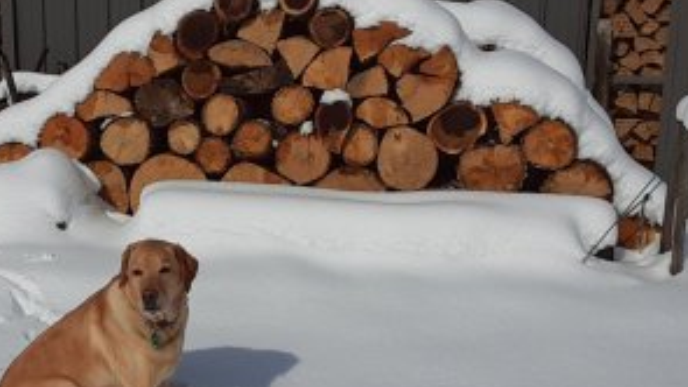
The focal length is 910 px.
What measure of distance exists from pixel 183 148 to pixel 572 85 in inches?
100

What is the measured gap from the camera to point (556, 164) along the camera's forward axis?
5.87 meters

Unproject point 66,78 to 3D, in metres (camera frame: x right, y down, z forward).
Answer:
(-1.95, -0.81, 6.23)

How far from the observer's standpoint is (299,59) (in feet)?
19.6

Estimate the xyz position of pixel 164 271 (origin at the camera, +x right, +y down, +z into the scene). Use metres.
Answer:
(-0.60, 0.26, 3.00)

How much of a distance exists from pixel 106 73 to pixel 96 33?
83.6 inches

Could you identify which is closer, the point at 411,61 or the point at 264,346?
the point at 264,346

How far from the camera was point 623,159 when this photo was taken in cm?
592

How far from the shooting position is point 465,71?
5.89m

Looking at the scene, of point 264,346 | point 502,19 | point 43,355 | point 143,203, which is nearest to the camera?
point 43,355

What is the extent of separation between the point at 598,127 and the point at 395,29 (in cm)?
139

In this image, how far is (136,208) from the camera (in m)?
6.21

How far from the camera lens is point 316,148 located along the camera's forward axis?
19.7ft

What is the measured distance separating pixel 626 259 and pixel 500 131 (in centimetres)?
109

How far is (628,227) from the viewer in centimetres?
595

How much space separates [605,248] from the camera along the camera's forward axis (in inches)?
215

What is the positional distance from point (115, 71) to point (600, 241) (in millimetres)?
3244

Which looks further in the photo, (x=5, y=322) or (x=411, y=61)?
(x=411, y=61)

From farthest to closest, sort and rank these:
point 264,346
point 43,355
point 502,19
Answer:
point 502,19, point 264,346, point 43,355

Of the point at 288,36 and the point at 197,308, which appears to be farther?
the point at 288,36

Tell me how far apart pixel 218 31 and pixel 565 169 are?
238 centimetres

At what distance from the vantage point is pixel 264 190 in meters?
5.73

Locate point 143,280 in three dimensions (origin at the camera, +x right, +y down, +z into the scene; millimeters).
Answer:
(-665, 289, 2949)
